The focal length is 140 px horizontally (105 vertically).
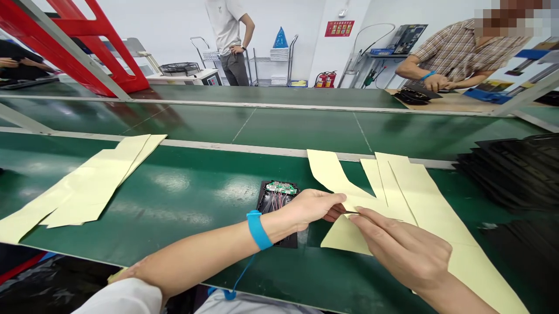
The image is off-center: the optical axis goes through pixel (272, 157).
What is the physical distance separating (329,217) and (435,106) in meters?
1.136

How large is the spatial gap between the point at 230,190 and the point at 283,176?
158mm

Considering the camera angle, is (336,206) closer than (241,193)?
Yes

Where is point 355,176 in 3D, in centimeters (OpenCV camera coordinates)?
(24.7, 7.6, 41.1)

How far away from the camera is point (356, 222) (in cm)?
18.9

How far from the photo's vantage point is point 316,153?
1.499 ft

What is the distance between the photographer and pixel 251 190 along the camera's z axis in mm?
383

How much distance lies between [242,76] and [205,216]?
2.198m

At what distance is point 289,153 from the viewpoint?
18.58 inches

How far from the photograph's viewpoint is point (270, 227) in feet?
0.627

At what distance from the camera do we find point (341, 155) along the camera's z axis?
18.54 inches

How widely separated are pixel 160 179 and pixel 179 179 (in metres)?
0.059

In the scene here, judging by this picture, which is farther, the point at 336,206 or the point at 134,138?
the point at 134,138

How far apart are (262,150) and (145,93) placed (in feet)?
3.951

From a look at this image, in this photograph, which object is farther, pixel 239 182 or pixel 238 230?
pixel 239 182

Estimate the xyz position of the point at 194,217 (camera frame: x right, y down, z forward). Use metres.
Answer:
(-0.188, 0.195, 0.336)

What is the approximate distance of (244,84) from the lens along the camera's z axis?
190.9cm

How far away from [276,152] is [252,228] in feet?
1.071

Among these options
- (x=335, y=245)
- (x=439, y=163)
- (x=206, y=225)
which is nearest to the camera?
(x=335, y=245)

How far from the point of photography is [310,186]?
0.378 meters

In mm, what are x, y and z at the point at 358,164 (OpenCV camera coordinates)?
(277, 34, 445)

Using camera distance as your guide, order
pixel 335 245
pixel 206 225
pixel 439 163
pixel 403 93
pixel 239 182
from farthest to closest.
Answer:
pixel 403 93 > pixel 439 163 > pixel 239 182 > pixel 206 225 > pixel 335 245

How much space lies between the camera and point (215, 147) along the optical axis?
0.528 meters
